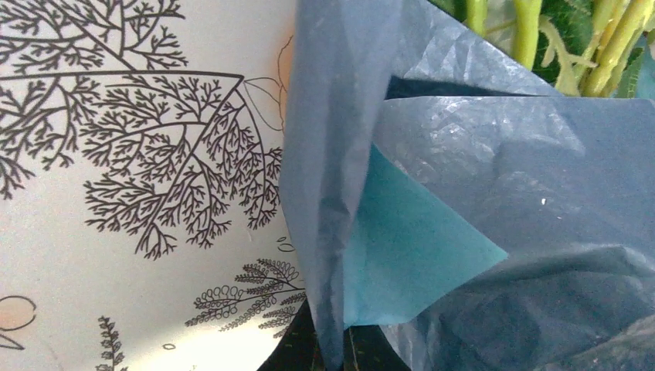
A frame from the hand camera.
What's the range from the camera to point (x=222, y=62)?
79 mm.
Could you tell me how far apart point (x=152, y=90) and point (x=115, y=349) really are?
60 mm.
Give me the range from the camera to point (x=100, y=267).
72 mm.
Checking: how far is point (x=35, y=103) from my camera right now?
61 mm.
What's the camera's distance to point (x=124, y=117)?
69 mm.
